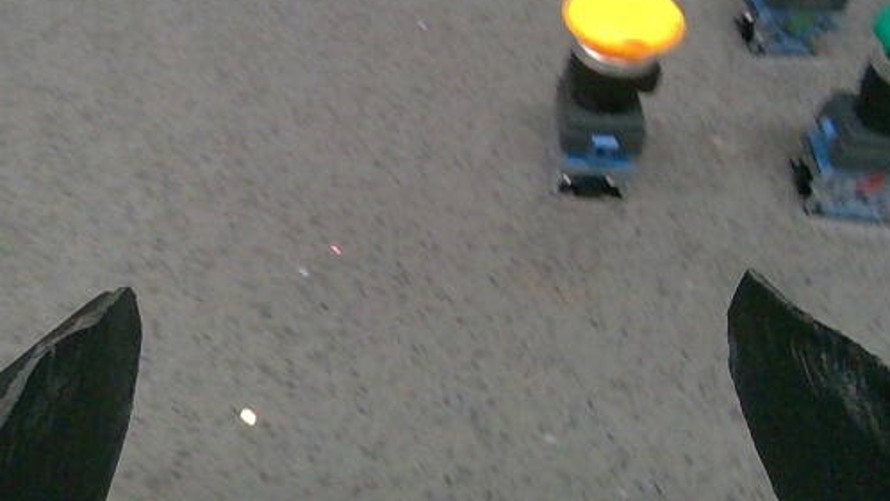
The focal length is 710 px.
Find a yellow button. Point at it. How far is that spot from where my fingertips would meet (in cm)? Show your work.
Where the fingertips would meet: at (428, 284), depth: about 10.2 cm
Yellow button: at (619, 18), depth: about 23.6 cm
Ahead = object depth - fingertip depth = 23.6 - 10.2 = 13.4 cm
Right of the fingertips: about 7.7 cm
Down from the fingertips: about -6.4 cm
Distance = sqrt(ahead^2 + right^2 + down^2) = sqrt(13.4^2 + 7.7^2 + (-6.4)^2) = 16.7 cm
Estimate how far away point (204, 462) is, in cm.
20.5
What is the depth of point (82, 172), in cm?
29.5
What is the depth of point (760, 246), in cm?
25.3
